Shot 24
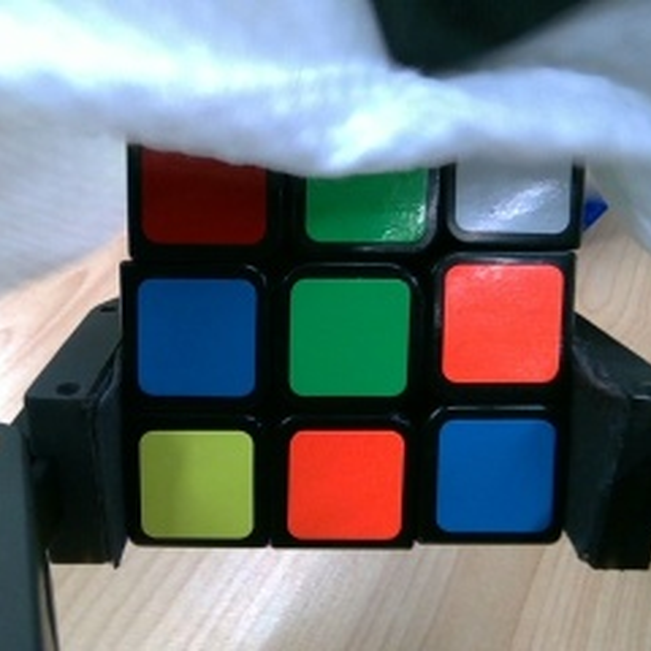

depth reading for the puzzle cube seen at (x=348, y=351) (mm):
81
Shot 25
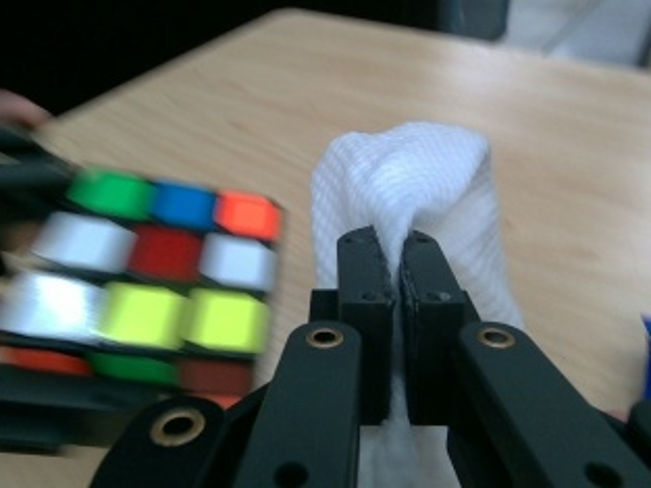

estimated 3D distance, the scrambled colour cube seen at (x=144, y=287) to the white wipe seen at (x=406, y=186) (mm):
68
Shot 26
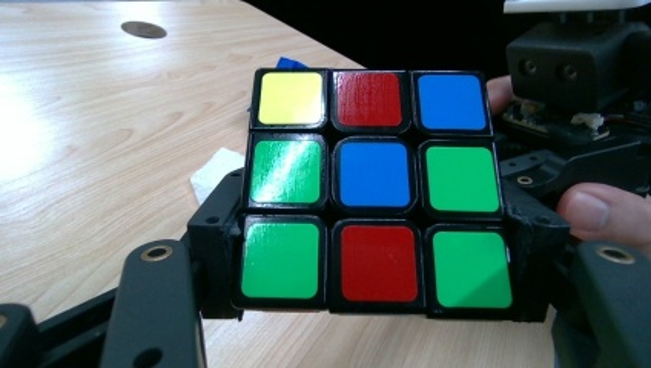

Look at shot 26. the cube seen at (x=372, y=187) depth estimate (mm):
79
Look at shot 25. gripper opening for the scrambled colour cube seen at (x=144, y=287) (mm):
55
